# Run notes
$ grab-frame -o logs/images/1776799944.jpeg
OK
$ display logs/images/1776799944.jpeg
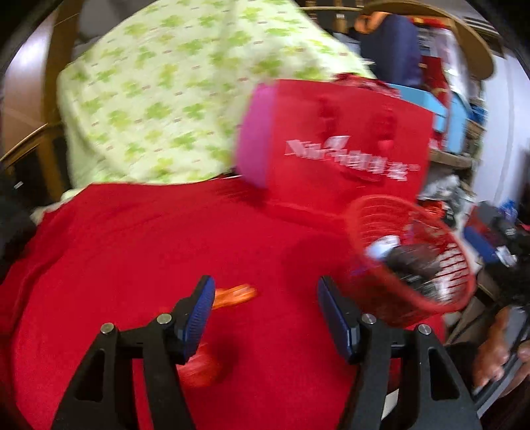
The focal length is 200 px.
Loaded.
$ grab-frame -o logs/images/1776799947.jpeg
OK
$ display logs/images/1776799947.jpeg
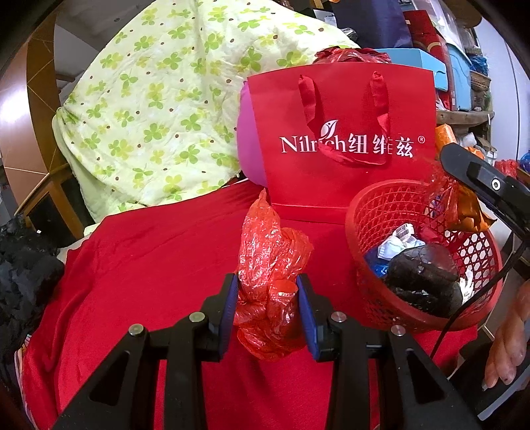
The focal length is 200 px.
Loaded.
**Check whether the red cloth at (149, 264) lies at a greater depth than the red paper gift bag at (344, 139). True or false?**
true

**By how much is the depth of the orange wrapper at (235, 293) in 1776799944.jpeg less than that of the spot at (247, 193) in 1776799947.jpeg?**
14.9 inches

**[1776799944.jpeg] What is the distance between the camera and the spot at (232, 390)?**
about 7.4 inches

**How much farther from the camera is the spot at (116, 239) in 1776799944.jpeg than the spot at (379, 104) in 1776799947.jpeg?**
7.5 inches

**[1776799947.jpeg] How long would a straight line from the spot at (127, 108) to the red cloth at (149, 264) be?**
about 31.9 inches

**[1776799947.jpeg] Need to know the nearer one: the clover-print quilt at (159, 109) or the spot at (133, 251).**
the spot at (133, 251)

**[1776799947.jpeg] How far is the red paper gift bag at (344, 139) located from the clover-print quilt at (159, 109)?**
about 35.4 inches

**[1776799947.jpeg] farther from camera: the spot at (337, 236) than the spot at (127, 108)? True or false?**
false

